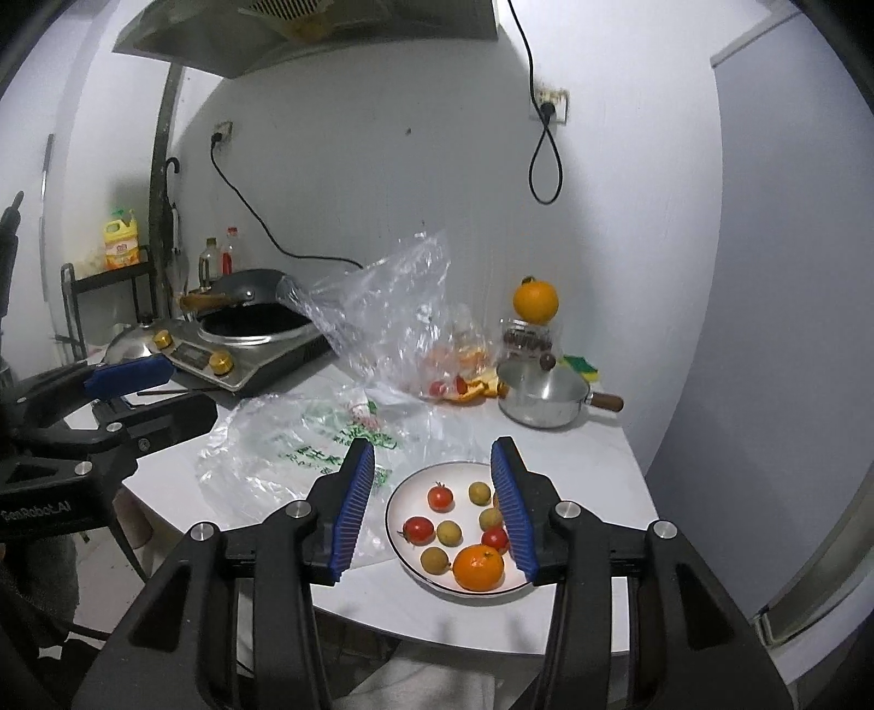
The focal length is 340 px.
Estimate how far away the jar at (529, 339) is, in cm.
72.8
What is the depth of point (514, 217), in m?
0.710
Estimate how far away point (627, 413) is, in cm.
79.7
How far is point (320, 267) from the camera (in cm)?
85.9
